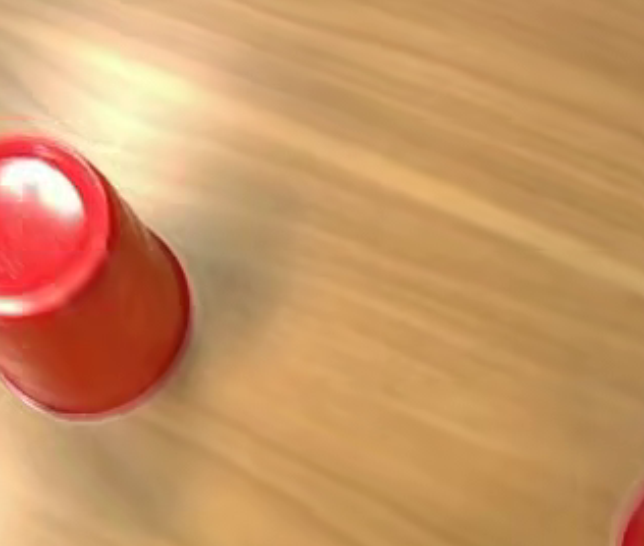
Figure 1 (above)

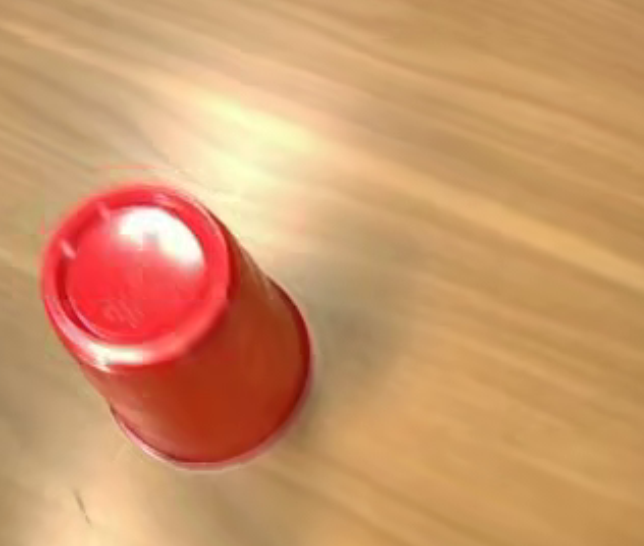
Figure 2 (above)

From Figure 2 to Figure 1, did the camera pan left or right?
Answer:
Right
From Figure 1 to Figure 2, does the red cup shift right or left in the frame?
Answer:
Right
